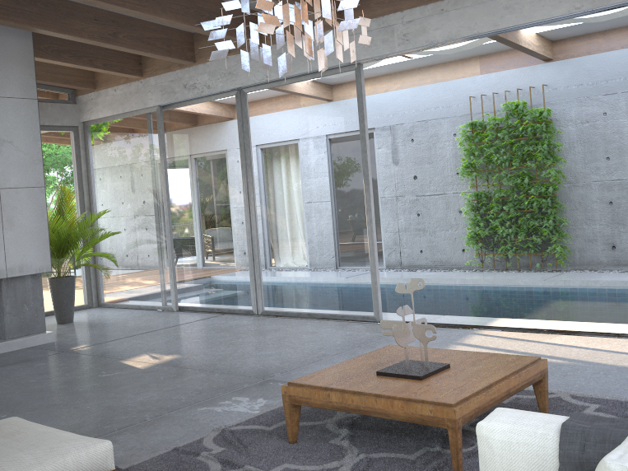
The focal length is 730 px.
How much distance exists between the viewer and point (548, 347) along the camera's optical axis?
587 centimetres

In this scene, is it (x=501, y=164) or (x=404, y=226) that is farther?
(x=404, y=226)

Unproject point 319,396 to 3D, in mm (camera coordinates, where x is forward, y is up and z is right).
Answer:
(3920, -853, 33)

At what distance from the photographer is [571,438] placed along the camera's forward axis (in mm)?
2406

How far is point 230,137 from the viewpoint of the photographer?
354 inches

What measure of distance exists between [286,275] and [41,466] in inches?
211

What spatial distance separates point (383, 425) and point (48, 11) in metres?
5.72

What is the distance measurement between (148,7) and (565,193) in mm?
6458

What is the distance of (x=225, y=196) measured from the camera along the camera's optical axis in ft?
30.0

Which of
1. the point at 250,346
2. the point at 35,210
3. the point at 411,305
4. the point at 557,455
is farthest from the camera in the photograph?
the point at 411,305

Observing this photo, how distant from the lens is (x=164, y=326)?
28.4ft

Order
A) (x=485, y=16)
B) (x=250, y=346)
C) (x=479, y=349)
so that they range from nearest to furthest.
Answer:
(x=479, y=349), (x=485, y=16), (x=250, y=346)

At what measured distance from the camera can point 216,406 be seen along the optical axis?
5.05 metres

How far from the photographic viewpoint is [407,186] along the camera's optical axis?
12277 mm

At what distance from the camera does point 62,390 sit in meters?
5.91

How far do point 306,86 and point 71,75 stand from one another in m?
3.93

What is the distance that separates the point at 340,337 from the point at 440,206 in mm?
5323

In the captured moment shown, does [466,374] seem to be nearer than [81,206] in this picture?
Yes

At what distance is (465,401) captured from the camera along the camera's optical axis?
3.49 m

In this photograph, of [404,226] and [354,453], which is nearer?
[354,453]

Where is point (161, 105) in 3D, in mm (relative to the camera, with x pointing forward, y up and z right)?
(9694, 1715, -2008)

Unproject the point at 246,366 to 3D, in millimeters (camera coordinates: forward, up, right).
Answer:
(6168, -1091, -558)

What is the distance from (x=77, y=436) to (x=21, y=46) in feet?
18.7
